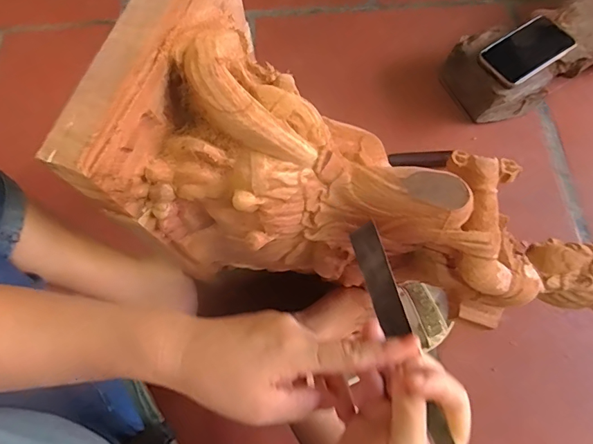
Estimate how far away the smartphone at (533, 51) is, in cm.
66.2
